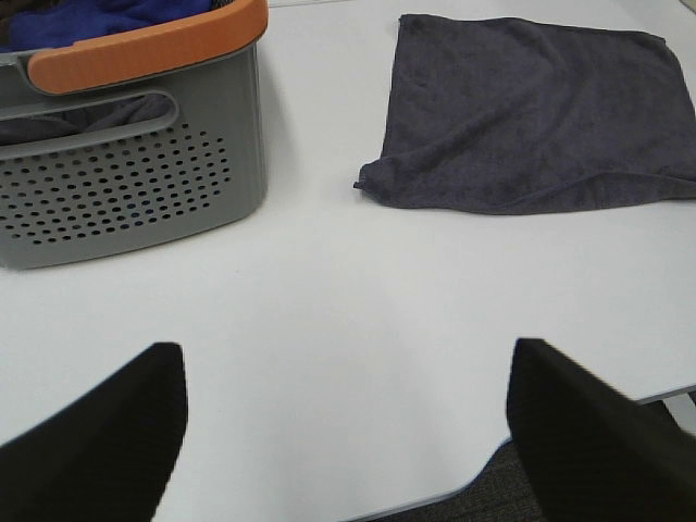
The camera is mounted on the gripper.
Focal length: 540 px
Input: please estimate depth for the towel located at column 533, row 109
(A) 108.0 centimetres
(B) 56.9 centimetres
Output: B
Input: Pixel column 448, row 352: more than 30 centimetres from the lens or not?
(A) Yes
(B) No
Output: A
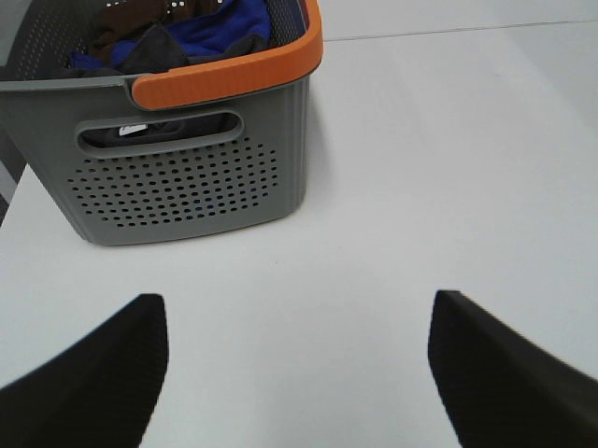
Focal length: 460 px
Input: please estimate depth for the basket located at column 188, row 187
(A) 39.5 centimetres
(B) 61.9 centimetres
(C) 25.2 centimetres
Output: A
Input: The dark towel located at column 157, row 49: more than 20 centimetres from the lens or not?
(A) Yes
(B) No
Output: A
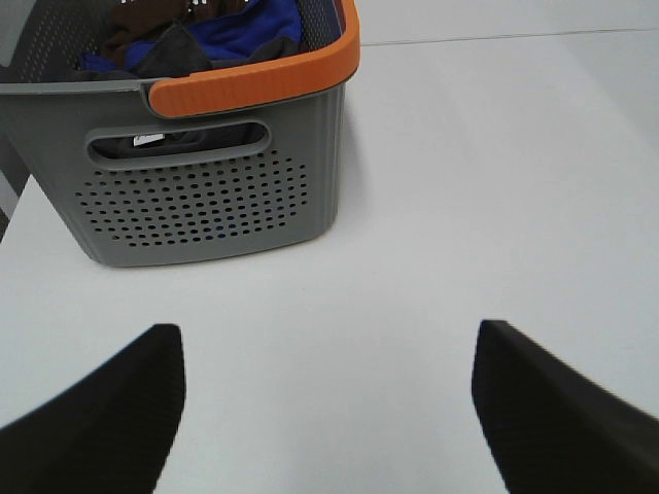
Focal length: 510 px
Input: please estimate depth for pixel column 346, row 362
(A) 135.1 centimetres
(B) 39.1 centimetres
(C) 72.6 centimetres
Output: B
Input: The grey perforated basket located at column 207, row 196: more than 26 centimetres from the lens or not?
(A) No
(B) Yes
Output: B
